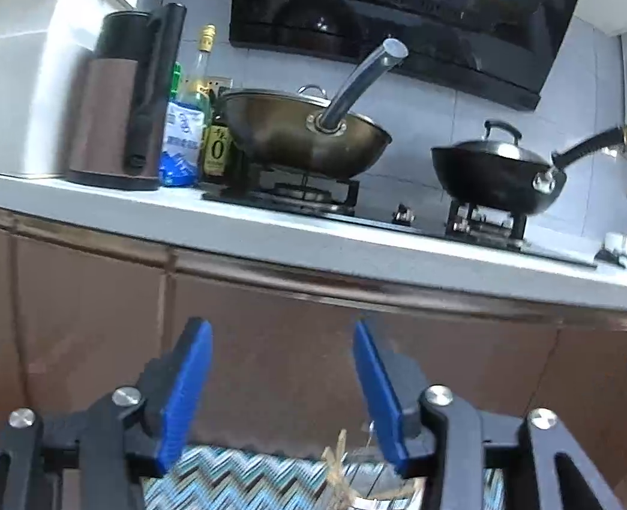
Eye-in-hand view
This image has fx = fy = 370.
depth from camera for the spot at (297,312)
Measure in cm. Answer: 43.5 centimetres or so.
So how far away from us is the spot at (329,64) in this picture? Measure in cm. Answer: The depth is 90.1 centimetres.
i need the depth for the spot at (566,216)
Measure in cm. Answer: It's roughly 102.8 centimetres from the lens.
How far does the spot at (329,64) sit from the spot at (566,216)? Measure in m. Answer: Estimated: 0.913 metres.
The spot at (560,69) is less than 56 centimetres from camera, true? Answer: no
